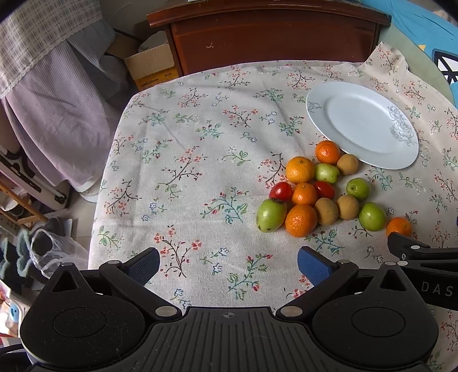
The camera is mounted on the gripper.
Input: How wide is the green fruit seen at x=271, y=215, for grasping purposes? (Unit: millimetres) Format: JSON
Output: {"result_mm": 27}
Input: depth of the white plate
(Unit: millimetres) Format: JSON
Output: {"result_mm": 286}
